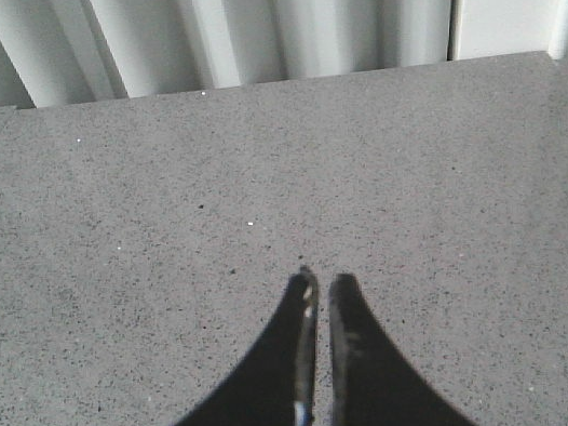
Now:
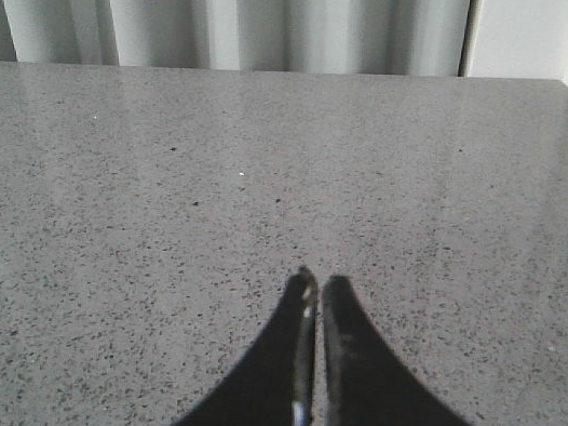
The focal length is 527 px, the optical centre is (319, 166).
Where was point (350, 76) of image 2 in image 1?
[344, 76]
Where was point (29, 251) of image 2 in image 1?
[111, 342]
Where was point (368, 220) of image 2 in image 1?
[377, 266]
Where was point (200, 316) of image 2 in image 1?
hidden
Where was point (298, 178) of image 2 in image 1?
[313, 224]
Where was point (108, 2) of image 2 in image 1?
[106, 41]
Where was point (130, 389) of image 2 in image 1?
out of view
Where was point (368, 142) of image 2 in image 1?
[369, 167]
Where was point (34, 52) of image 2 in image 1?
[48, 95]
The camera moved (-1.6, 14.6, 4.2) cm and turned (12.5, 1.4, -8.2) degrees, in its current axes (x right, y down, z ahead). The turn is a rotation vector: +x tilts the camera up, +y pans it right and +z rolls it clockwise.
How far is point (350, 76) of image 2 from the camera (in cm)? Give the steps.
Match in image 1: (344, 76)
Lens distortion: small
Without the rotation = (344, 76) rotated by (-12.5, -1.4, 8.2) degrees = (335, 195)
Disparity in y = 195 - 76 = 119 px
Pixels from centre = 195 - 166 = 29 px
Depth = (focal length · move down - pixels from centre · move ahead) / disparity = (527 · 14.6 - 29 · 4.2) / 119 = (7694.2 - 121.8) / 119 = 7572.4 / 119 = 63.6 cm
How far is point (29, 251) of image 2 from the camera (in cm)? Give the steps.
Match in image 1: (111, 342)
Lens distortion: small
Without the rotation = (111, 342) rotated by (-12.5, -1.4, 8.2) degrees = (40, 447)
Disparity in y = 447 - 251 = 196 px
Pixels from centre = 447 - 166 = 281 px
Depth = (focal length · move down - pixels from centre · move ahead) / disparity = (527 · 14.6 - 281 · 4.2) / 196 = (7694.2 - 1180.2) / 196 = 6514 / 196 = 33.2 cm
